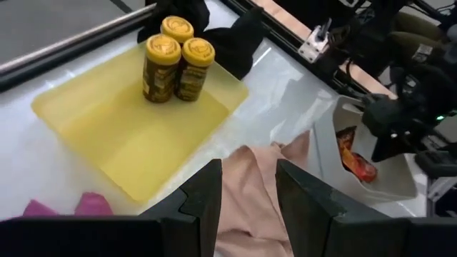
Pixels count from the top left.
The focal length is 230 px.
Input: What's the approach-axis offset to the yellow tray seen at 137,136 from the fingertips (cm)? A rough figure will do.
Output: 24
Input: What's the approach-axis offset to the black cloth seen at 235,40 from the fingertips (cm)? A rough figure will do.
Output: 40
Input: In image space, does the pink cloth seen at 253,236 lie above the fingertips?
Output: no
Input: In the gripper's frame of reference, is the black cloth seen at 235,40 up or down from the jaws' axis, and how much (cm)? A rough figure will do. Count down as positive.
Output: -7
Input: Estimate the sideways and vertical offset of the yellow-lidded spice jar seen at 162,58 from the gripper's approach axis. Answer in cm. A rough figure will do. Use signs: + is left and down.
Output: 10, -4
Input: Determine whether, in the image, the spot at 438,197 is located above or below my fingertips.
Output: below
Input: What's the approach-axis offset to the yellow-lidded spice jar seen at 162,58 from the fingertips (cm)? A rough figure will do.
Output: 23
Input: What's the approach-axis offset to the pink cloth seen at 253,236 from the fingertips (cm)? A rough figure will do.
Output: 16
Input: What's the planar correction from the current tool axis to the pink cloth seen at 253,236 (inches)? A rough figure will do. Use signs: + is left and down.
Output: -1, 8
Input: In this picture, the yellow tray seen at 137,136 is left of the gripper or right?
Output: left
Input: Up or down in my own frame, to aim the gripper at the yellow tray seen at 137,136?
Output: down
